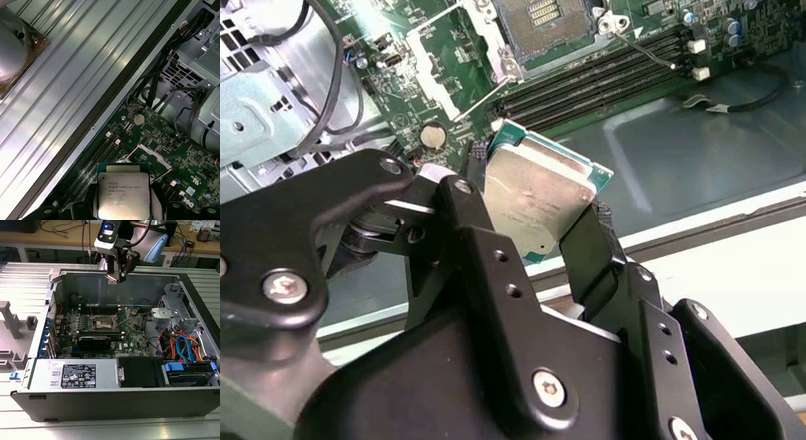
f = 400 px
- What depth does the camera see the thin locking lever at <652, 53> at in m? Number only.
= 0.283
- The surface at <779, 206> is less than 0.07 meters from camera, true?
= no
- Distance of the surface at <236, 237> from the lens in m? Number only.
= 0.066
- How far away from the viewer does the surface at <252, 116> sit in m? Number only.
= 0.226
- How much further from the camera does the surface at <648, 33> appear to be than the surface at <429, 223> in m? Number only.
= 0.163
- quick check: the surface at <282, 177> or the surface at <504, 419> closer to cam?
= surface at <504, 419>
